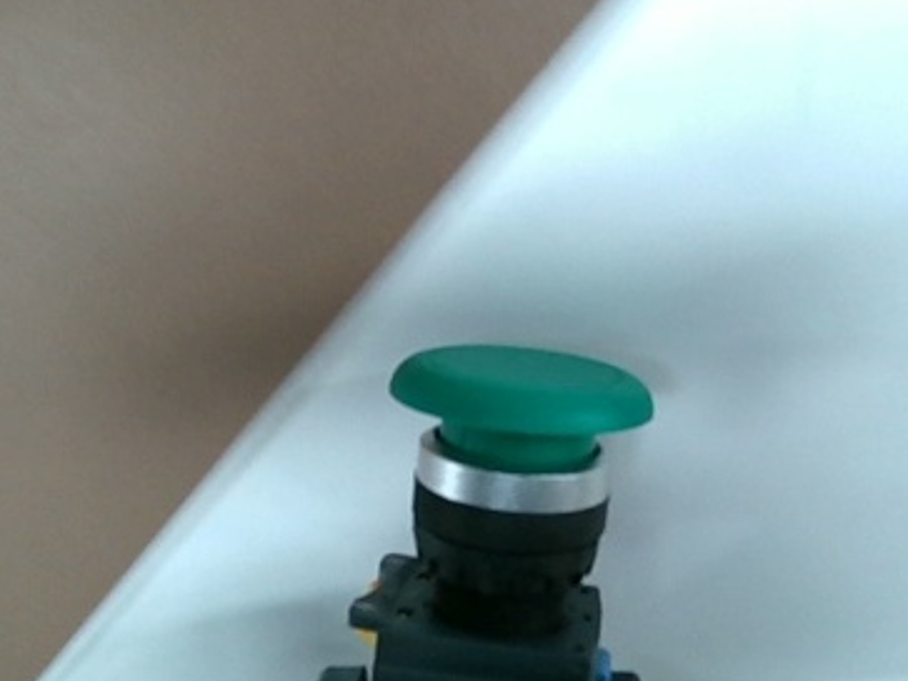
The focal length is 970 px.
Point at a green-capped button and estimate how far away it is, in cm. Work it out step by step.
Pixel: (516, 396)
Edge pixels: (394, 399), (651, 420)
Span in pixels = sqrt((651 - 394)^2 + (420 - 399)^2) = 258 px
Physical span: about 4.2 cm
Distance = focal length * physical span / span in pixels = 970 * 4.2 / 258 = 15.8 cm
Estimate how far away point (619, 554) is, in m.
0.228
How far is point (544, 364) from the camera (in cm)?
16.9
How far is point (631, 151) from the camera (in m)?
0.200
